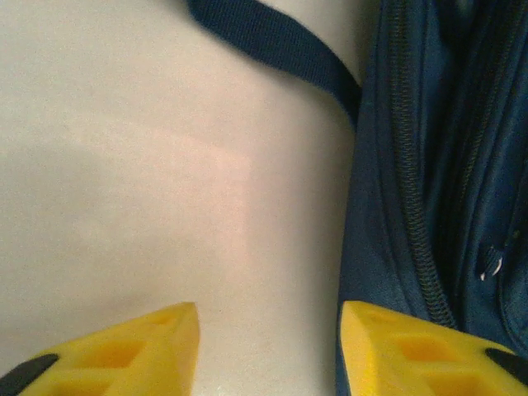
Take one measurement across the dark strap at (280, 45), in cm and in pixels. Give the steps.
True size: about 1.9 cm
Opposite edges: (268, 65), (296, 21)
Size in pixels = sqrt((296 - 268)^2 + (65 - 21)^2) = 52 px
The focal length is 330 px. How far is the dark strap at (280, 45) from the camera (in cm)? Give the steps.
Distance = focal length * true size / size in pixels = 330 * 1.9 / 52 = 12.1 cm
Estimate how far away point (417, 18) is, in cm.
11.6
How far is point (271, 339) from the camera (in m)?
0.128
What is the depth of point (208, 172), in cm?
11.0
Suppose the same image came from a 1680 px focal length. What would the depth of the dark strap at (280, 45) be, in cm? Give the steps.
Distance = focal length * true size / size in pixels = 1680 * 1.9 / 52 = 61.4 cm
